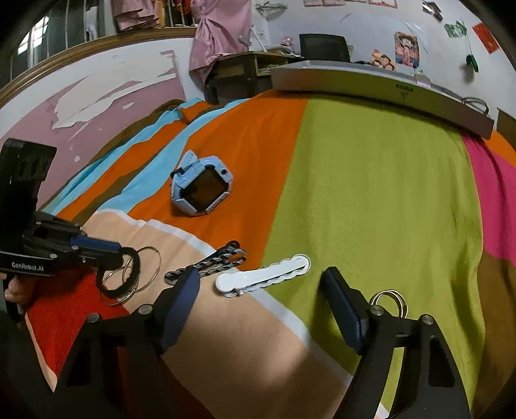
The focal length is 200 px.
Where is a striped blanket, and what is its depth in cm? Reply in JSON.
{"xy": [384, 194], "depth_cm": 14.2}
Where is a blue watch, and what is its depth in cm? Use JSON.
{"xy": [201, 182], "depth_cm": 16.0}
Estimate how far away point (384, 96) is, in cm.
17.3
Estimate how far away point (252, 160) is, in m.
0.188
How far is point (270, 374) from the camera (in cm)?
7.9
